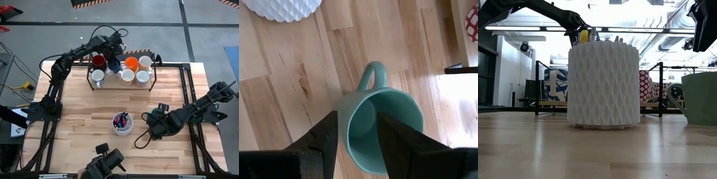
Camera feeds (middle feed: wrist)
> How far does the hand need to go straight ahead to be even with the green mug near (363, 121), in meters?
About 0.120 m, forward only.
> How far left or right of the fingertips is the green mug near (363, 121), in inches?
Estimate: 0.8 in to the right.
